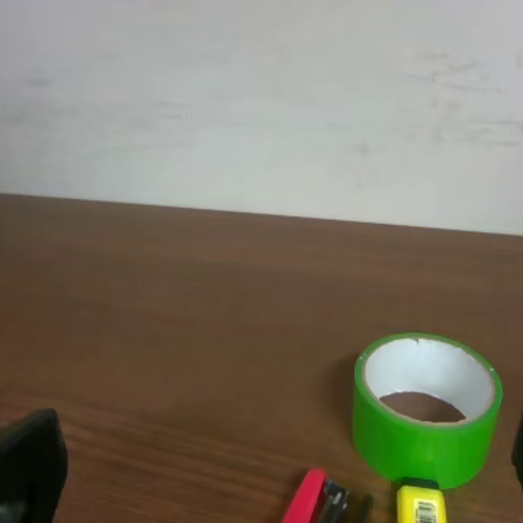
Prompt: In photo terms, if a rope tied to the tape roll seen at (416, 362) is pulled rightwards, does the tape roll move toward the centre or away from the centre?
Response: away from the centre

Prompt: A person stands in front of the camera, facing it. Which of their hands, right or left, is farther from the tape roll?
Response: right

